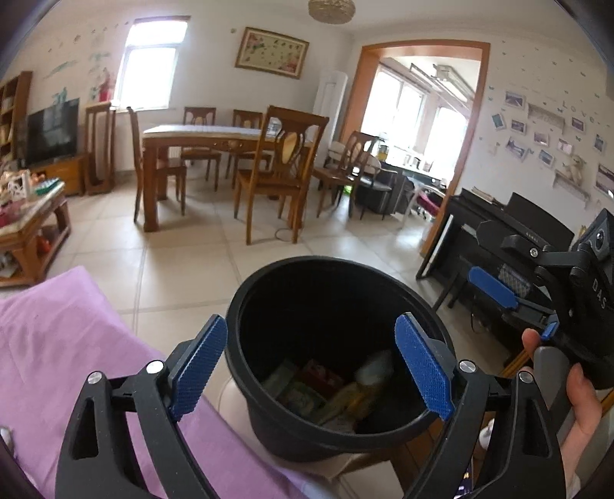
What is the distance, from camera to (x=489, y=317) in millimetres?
1439

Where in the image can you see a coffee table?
[27, 230]

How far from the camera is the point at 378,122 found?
3.360 meters

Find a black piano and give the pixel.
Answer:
(510, 215)

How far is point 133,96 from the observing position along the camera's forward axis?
6.078 ft

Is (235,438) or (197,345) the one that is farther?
(235,438)

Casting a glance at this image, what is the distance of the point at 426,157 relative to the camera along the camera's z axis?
3.575 m

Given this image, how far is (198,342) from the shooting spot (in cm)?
8.2

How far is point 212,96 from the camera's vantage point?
2.349 meters

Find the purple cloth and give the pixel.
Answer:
[58,338]

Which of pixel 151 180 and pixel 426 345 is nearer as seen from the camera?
pixel 426 345

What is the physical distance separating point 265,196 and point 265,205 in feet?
0.869

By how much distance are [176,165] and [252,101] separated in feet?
5.219

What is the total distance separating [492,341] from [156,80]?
14.580 feet

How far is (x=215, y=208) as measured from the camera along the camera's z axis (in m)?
2.112

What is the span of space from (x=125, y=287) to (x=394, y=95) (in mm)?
4481

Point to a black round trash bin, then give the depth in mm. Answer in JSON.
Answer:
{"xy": [265, 307], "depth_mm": 291}

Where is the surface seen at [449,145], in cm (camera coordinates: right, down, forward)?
(267.4, -211.2, 351.0)

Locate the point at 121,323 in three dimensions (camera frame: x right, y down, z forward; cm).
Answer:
(-18.5, 6.5, 17.6)

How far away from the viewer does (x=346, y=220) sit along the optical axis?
99.49 inches

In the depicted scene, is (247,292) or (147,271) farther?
(147,271)
